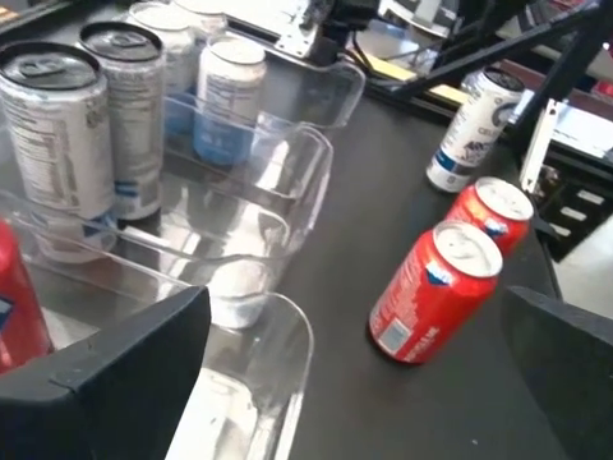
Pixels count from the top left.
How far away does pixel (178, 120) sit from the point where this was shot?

44.6 cm

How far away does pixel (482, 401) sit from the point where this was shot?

34.4 cm

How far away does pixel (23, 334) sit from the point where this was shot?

23.7 cm

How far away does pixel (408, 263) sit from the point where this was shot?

30.9 cm

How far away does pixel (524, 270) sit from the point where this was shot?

47.9 cm

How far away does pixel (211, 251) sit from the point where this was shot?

38.3 cm

